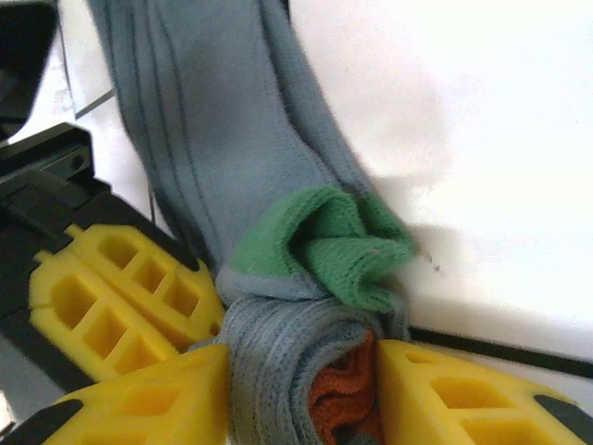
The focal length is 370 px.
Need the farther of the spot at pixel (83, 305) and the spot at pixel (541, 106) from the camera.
the spot at pixel (83, 305)
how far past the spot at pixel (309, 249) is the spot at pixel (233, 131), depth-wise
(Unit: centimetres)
3.1 centimeters
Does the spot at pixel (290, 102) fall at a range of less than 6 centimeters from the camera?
no
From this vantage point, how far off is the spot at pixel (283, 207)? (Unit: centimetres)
8.9 centimeters
